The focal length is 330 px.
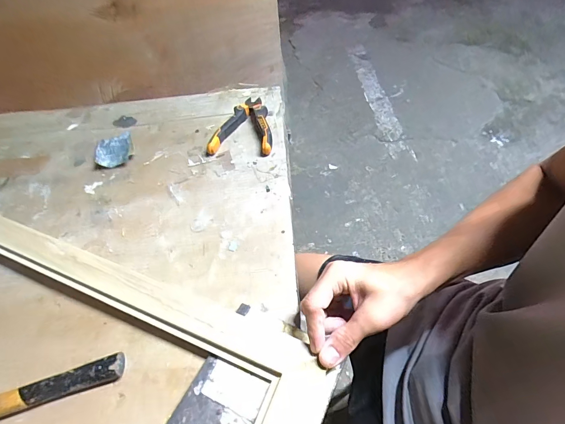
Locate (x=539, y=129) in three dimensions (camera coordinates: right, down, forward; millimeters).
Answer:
(1281, -412, 1641)

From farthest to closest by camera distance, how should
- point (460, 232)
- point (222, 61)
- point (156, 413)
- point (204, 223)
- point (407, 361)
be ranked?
point (222, 61) > point (204, 223) > point (407, 361) > point (460, 232) > point (156, 413)

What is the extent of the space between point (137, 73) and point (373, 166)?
1.12 m

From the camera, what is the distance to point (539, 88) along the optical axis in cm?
186.4

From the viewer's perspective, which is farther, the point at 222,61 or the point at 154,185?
the point at 222,61

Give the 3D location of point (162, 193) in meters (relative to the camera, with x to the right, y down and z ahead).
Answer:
(-0.176, -0.027, 0.481)

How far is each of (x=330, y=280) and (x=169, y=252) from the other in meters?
0.21

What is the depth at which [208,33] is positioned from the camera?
1116mm

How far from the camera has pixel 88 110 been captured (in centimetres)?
64.0

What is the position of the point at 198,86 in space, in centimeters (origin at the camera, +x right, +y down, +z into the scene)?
(-32.9, -49.2, 128.8)

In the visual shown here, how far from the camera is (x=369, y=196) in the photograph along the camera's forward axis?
1481 mm

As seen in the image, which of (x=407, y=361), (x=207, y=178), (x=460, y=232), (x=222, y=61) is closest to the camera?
(x=460, y=232)

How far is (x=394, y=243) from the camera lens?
1.31 metres

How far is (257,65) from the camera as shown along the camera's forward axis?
1.16 metres

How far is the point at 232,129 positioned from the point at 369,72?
194.0 centimetres

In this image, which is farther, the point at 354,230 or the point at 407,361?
the point at 354,230

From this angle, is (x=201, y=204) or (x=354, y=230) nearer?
(x=201, y=204)

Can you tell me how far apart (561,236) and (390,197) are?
1262mm

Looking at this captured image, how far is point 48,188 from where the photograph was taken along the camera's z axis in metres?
0.51

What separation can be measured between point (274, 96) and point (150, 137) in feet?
0.79

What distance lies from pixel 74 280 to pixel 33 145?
365mm

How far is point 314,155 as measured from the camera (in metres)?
1.69

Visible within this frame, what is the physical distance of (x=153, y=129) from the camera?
0.59 metres
